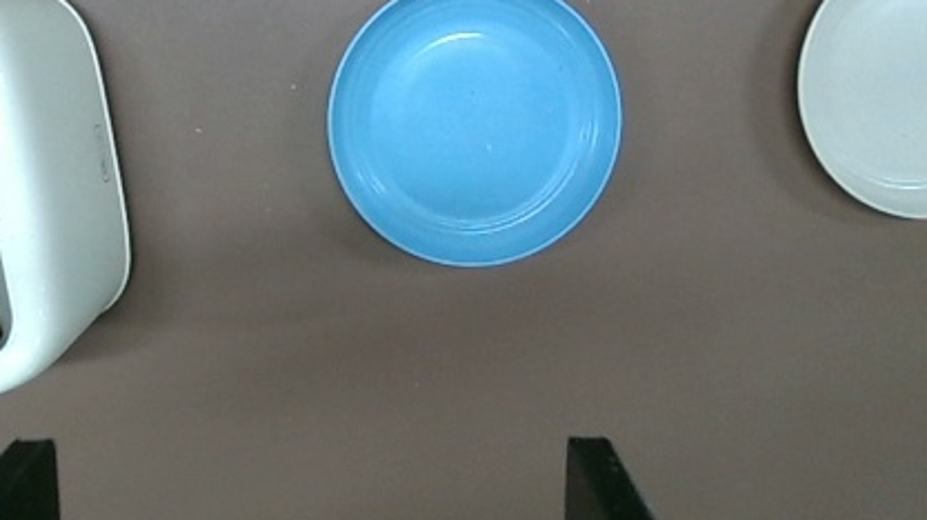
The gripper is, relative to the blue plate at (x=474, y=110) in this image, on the left.
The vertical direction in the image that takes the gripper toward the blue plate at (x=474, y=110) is up.
